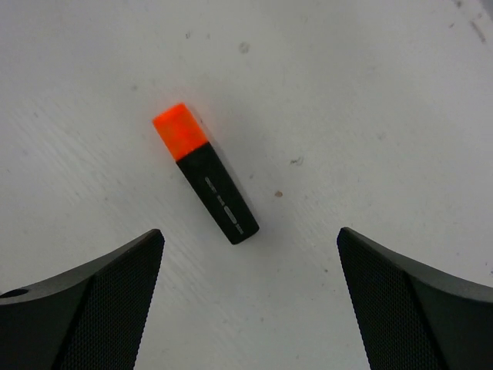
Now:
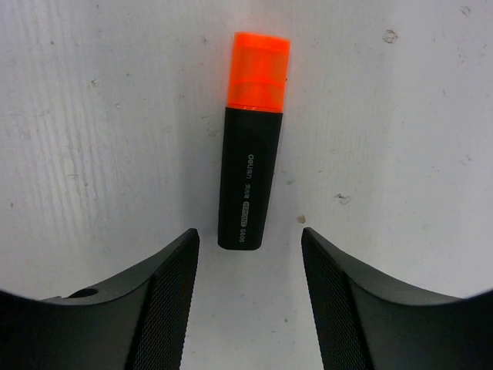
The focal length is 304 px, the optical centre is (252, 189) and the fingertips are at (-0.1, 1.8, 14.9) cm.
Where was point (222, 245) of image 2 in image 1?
[233, 243]
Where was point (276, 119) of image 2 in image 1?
[207, 147]
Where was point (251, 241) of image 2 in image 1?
[250, 230]
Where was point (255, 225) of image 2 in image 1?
[245, 218]
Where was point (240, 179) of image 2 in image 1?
[212, 196]
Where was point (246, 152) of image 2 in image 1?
[203, 177]
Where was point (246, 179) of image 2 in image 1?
[214, 193]
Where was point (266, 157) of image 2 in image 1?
[219, 173]
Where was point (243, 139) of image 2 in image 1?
[197, 171]
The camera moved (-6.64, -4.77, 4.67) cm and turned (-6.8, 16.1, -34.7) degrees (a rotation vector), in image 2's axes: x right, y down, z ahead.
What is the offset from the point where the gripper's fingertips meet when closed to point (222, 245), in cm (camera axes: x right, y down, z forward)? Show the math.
Same point in image 1: (233, 243)
Lens distortion: small
Without the rotation = (233, 243) rotated by (6.8, -16.1, 34.7) degrees = (130, 163)
Parallax in x = 130 - 222 = -92 px
Pixels from centre = 130 - 252 = -122 px
Depth = (focal length * move right - pixels from centre * move ahead) / parallax = (304 * (-6.64) - (-122) * 4.67) / (-92) = (-2018.56 - (-569.74)) / (-92) = -1448.82 / (-92) = 15.7 cm
Right of the camera = (x - centre x) * depth / focal length = (222 - 252) * 15.7 / 304 = -1.5 cm
Down from the camera = (y - centre y) * depth / focal length = (245 - 189) * 15.7 / 304 = 2.9 cm
Offset = (right, down, depth) - fingertips = (-1.5, 2.9, 15.7) - (-0.1, 1.8, 14.9) = (-1.4, 1.1, 0.8) cm
Between the fingers? maybe
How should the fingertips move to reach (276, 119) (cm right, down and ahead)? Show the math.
Same point in image 1: (207, 147)
Lens distortion: small
Without the rotation = (207, 147) rotated by (6.8, -16.1, 34.7) degrees = (164, 60)
Parallax in x = 164 - 276 = -112 px
Pixels from centre = 164 - 252 = -88 px
Depth = (focal length * move right - pixels from centre * move ahead) / parallax = (304 * (-6.64) - (-88) * 4.67) / (-112) = (-2018.56 - (-410.96)) / (-112) = -1607.6 / (-112) = 14.4 cm
Right of the camera = (x - centre x) * depth / focal length = (276 - 252) * 14.4 / 304 = 1.1 cm
Down from the camera = (y - centre y) * depth / focal length = (119 - 189) * 14.4 / 304 = -3.3 cm
Offset = (right, down, depth) - fingertips = (1.1, -3.3, 14.4) - (-0.1, 1.8, 14.9) = (1.2, -5.1, -0.5) cm
Between the fingers? no
